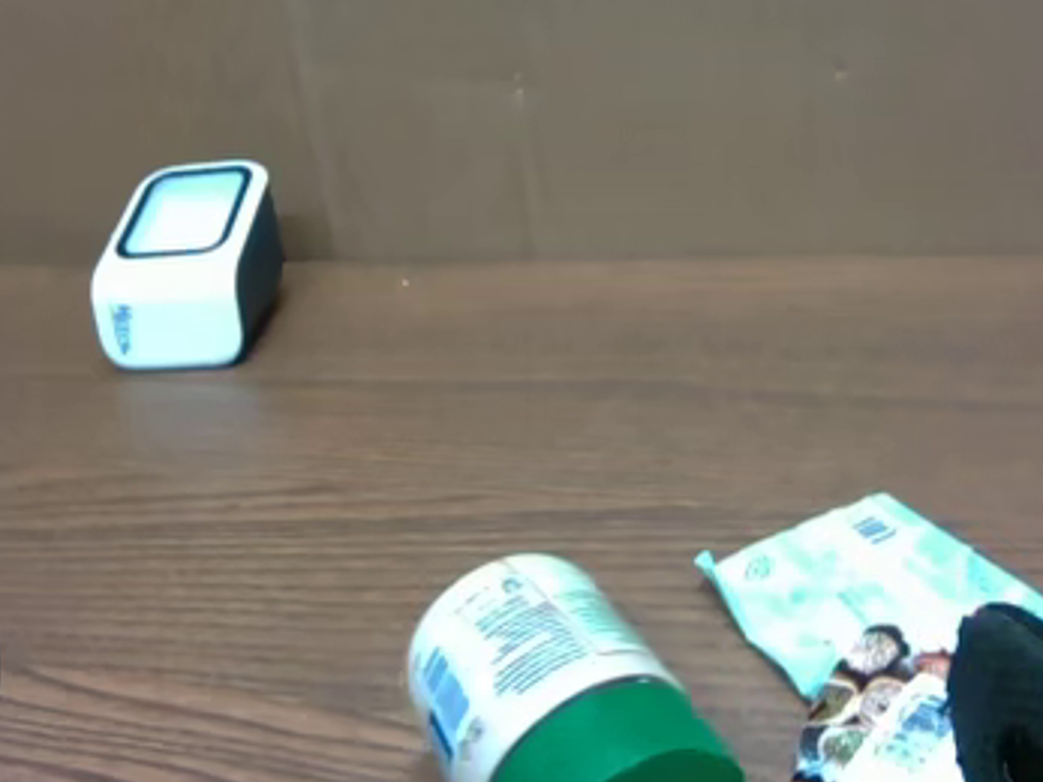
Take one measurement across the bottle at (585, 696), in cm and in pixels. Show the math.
True span ≈ 7.6 cm
Edge pixels: (410, 696), (689, 696)
Span in pixels = 689 - 410 = 279 px
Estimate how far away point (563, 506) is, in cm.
41.2
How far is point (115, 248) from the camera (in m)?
0.579
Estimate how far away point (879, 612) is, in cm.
31.1
